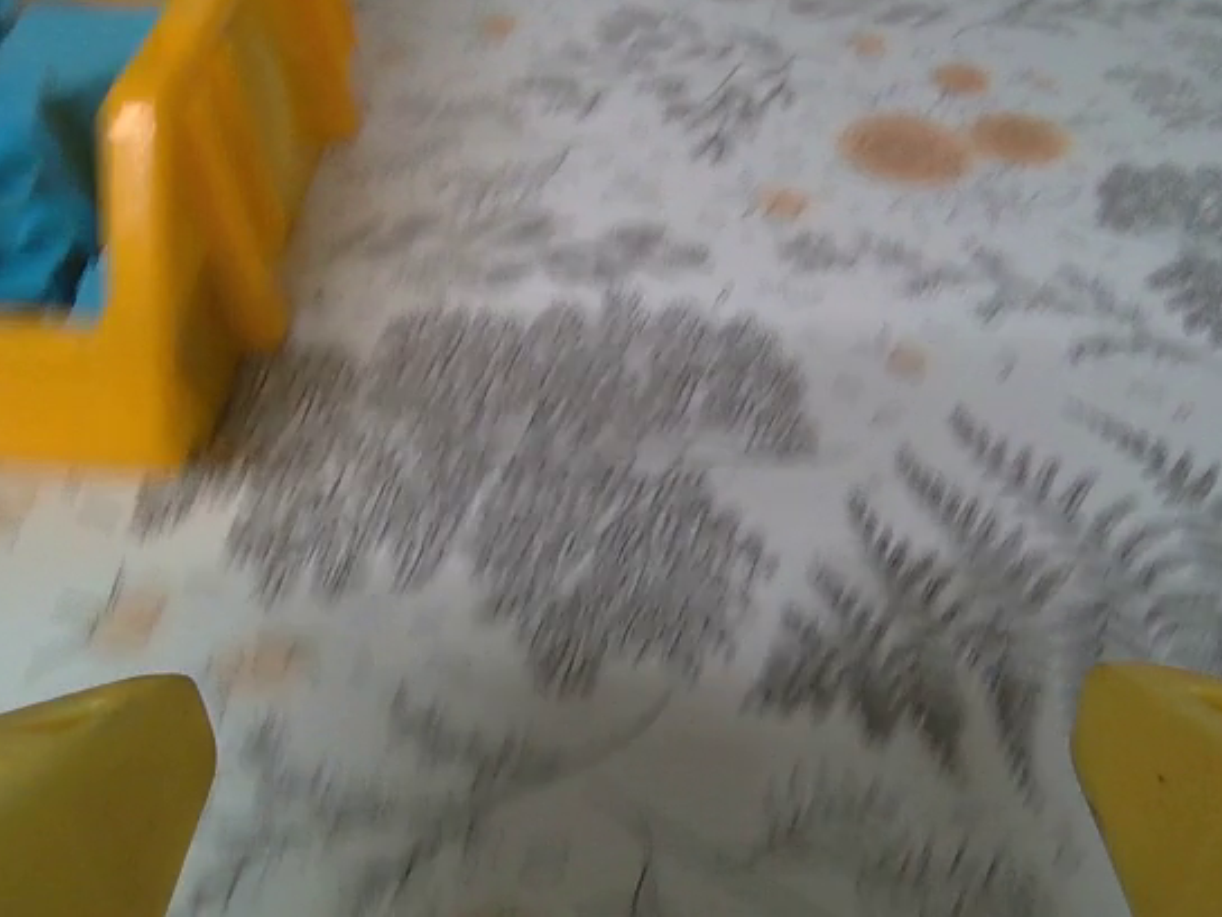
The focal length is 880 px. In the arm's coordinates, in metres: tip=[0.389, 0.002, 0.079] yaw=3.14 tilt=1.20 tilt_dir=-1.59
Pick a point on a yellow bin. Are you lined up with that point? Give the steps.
Yellow bin: at (232, 99)
Spot straight below the gripper: (630, 877)
Gap right in the image ≈ -0.080 m
Gap up in the image ≈ 0.124 m
Image right, in the arm's axes = (cos(yaw), sin(yaw)) = (cos(3.14), sin(3.14)) = (-1.000, 0.002)
Image up, in the arm's axes = (-sin(yaw), cos(yaw)) = (-0.002, -1.000)
Move = gap right × image right + gap up × image up = -0.080 × (-1.000, 0.002) + 0.124 × (-0.002, -1.000) = (0.080, -0.124) m
Goal = tip + move = (0.389, 0.002) + (0.080, -0.124) = (0.469, -0.122) m
Length of the move = √(0.080² + (-0.124)²) = 0.148 m
Lined up (within 0.02 m)? 0.148 ≥ 0.02, so no
